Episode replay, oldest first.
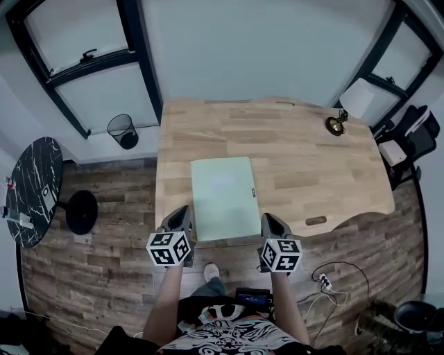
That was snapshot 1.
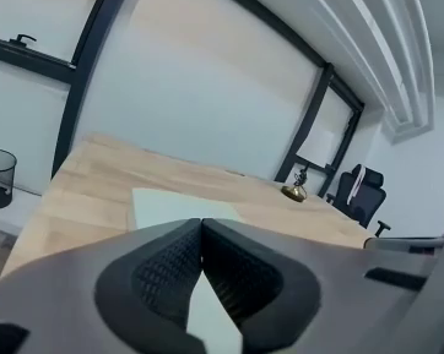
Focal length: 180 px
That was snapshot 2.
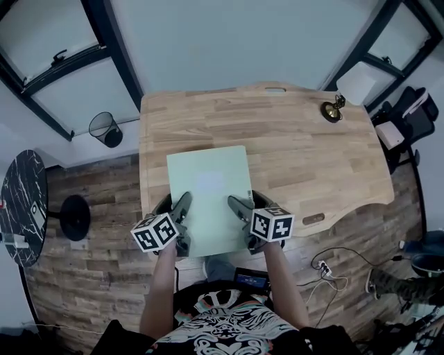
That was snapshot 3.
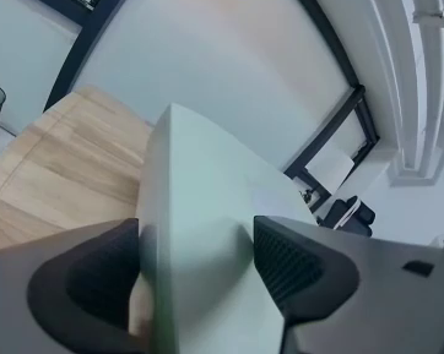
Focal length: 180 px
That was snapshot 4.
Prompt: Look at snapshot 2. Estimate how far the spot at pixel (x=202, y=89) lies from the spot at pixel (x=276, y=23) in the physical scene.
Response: 27.4 in

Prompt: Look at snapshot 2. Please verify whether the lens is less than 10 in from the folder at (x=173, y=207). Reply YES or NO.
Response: NO

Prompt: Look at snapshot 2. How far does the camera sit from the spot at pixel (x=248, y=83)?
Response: 44.0 in

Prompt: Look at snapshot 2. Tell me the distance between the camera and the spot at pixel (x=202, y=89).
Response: 39.9 in

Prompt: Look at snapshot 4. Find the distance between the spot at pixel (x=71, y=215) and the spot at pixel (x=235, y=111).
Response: 38.9 in

